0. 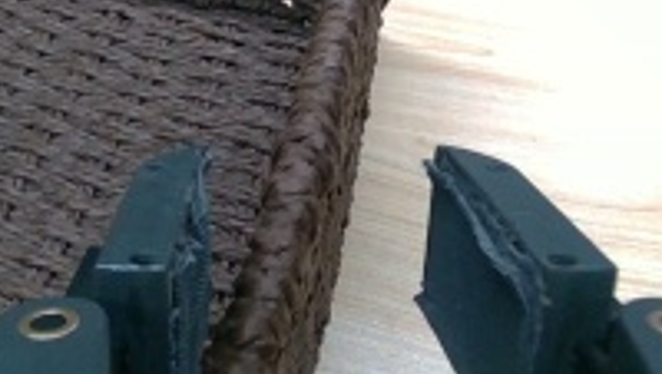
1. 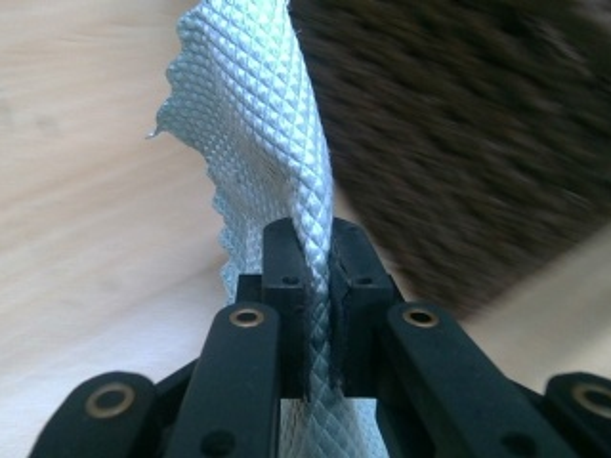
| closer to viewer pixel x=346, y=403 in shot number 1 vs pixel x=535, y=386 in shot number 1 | Pixel x=346, y=403 in shot number 1. |
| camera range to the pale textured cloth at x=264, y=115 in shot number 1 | 9.6 cm. |
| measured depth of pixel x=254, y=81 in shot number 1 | 9.6 cm. |
